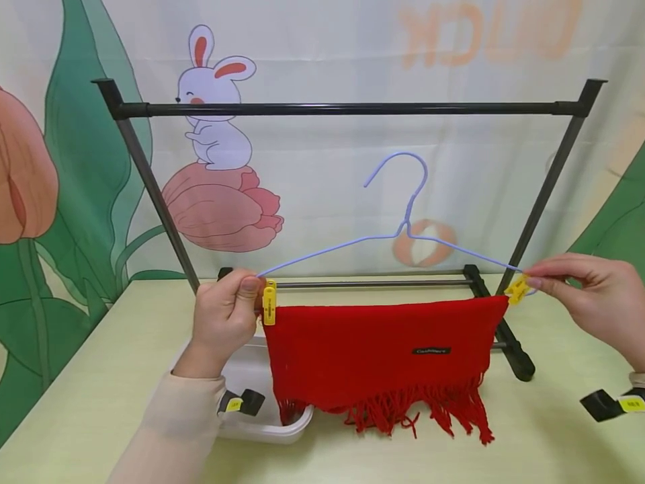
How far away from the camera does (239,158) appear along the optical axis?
25.26 inches

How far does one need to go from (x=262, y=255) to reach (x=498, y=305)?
0.517 m

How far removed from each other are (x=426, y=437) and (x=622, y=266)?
14.18 inches

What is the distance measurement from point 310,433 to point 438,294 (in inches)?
14.92

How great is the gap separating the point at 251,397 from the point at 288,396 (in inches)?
2.50

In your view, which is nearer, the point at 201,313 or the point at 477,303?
the point at 201,313

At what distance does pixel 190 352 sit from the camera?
0.382 meters

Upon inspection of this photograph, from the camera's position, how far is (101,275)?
30.11 inches

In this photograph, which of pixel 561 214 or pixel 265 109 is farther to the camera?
pixel 561 214

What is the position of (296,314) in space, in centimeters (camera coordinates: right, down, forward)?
(-3.0, 9.4, 40.9)

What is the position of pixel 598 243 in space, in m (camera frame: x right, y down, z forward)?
(0.531, 0.003, 0.628)

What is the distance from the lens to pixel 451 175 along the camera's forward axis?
0.671 m

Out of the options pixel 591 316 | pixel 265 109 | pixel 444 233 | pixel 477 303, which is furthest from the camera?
pixel 444 233

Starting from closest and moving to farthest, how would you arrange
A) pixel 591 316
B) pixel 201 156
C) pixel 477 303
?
1. pixel 591 316
2. pixel 477 303
3. pixel 201 156

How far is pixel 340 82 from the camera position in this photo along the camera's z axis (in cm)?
55.2

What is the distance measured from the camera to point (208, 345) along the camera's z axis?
36.7 cm

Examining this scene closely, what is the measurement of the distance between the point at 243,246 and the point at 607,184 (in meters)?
0.737

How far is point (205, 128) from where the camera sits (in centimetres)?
61.2

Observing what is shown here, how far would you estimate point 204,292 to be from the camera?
1.193 ft

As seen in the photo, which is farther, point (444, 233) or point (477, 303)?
point (444, 233)

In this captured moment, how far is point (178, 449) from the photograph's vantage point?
1.139ft

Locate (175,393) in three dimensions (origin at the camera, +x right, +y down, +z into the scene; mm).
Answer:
(-144, 166, 356)

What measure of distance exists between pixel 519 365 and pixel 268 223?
0.549m
